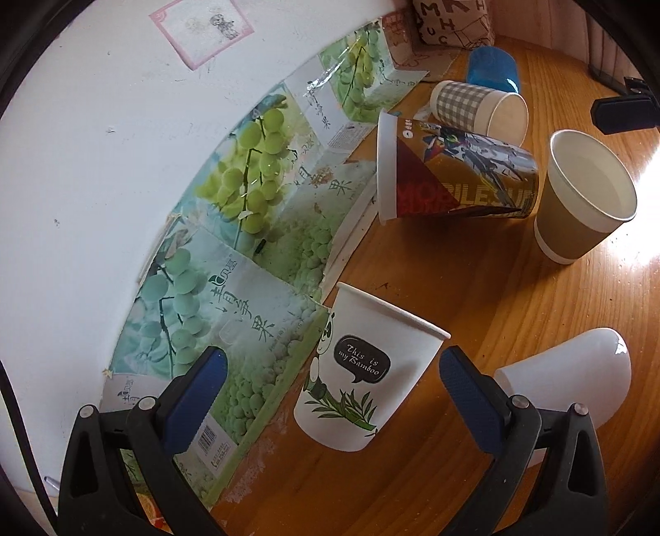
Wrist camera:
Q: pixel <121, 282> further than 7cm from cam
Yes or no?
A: yes
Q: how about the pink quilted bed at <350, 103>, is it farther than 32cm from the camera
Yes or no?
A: can't see any pink quilted bed
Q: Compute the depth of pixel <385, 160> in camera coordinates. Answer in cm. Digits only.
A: 13.7
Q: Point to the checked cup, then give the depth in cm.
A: <479, 107>, 14.9cm
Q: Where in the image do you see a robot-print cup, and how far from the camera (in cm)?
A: <454, 173>, 13.2cm
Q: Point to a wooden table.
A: <474, 297>
